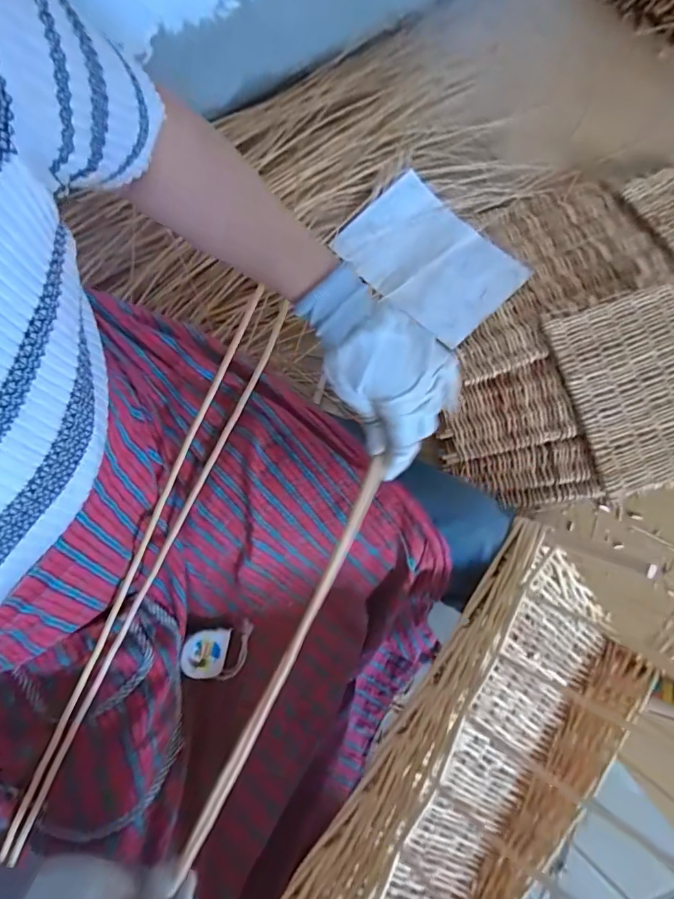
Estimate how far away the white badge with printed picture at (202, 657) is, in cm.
51.8
